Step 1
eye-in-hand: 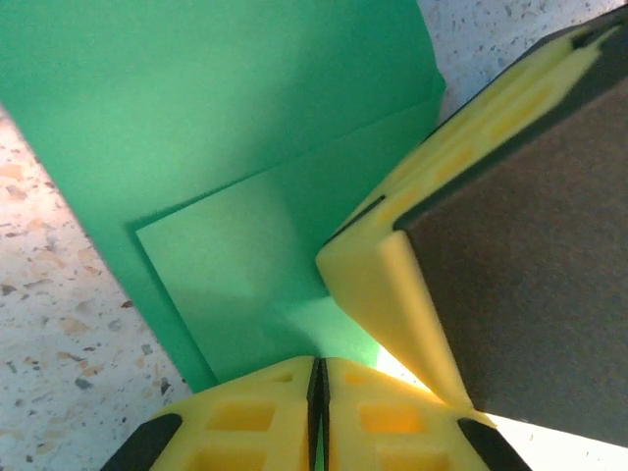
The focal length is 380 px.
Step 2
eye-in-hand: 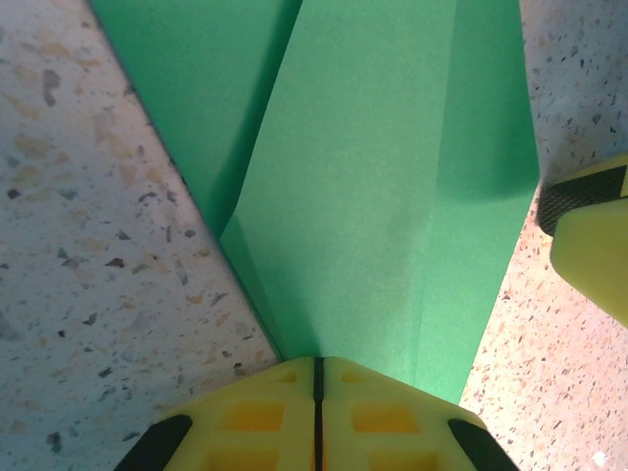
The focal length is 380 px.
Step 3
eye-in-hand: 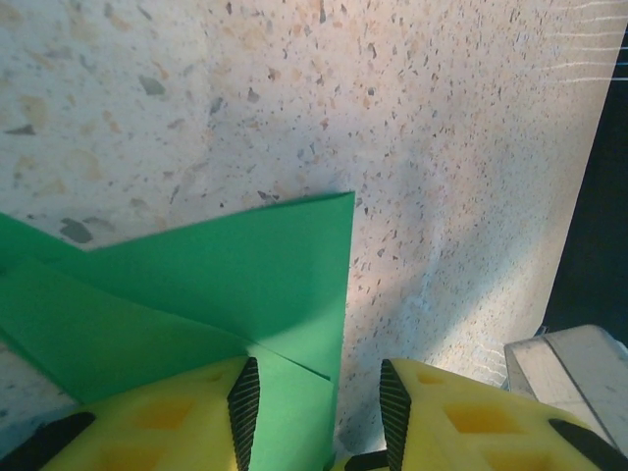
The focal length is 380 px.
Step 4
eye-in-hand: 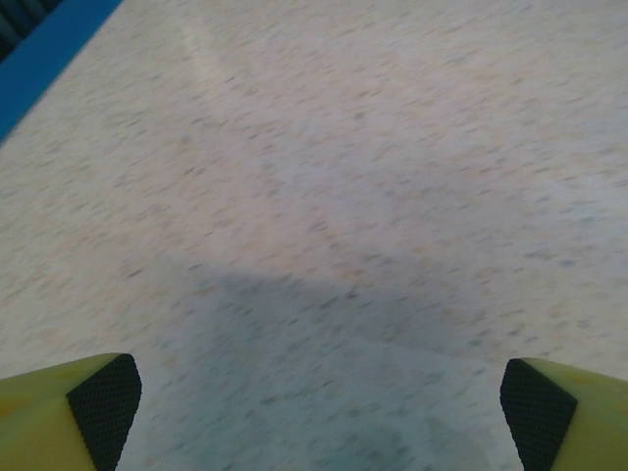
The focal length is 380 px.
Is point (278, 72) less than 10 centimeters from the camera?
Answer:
No
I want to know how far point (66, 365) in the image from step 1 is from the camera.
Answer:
About 7.4 centimeters
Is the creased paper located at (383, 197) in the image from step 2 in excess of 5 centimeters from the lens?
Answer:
Yes
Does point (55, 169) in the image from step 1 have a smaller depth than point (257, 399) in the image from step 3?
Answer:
Yes
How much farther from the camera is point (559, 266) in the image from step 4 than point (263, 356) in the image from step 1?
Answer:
7.7 centimeters
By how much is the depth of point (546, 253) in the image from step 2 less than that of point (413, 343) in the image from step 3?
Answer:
5.3 centimeters
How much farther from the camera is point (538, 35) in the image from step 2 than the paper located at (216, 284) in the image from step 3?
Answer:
2.0 centimeters
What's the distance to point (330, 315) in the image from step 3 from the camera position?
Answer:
About 11.7 centimeters
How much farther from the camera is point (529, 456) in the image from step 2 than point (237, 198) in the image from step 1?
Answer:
7.8 centimeters
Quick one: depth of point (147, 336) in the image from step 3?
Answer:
About 7.3 centimeters
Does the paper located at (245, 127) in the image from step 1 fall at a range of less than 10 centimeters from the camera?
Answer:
Yes
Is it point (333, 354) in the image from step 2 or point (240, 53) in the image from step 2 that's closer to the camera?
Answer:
Point (240, 53) in the image from step 2
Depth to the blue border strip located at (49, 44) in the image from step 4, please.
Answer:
About 31.0 centimeters
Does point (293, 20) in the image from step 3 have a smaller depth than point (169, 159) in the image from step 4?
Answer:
Yes
